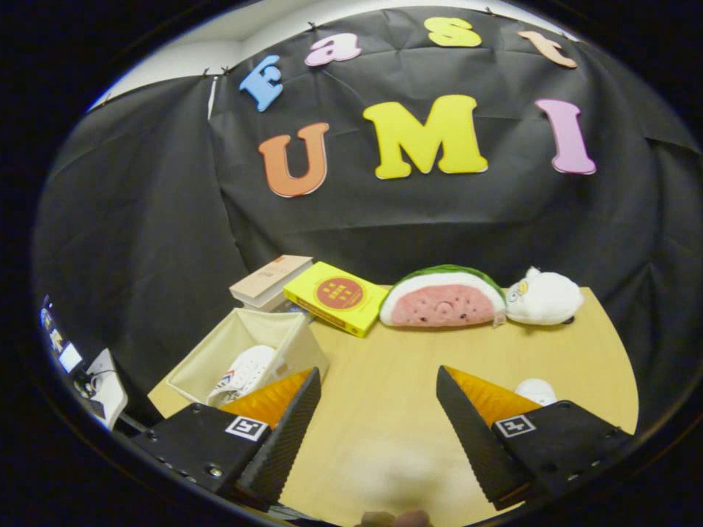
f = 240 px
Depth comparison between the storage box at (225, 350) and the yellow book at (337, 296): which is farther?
The yellow book
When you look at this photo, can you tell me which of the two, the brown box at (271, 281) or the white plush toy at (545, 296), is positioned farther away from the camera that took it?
The brown box
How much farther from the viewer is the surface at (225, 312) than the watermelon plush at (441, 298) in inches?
21.8 in
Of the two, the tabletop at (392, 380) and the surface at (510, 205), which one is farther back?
The surface at (510, 205)
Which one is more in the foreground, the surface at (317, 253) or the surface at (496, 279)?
The surface at (496, 279)
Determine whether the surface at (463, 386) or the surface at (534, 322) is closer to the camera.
The surface at (463, 386)
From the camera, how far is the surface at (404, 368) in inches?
16.2 in
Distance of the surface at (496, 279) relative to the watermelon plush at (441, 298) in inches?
14.4 in
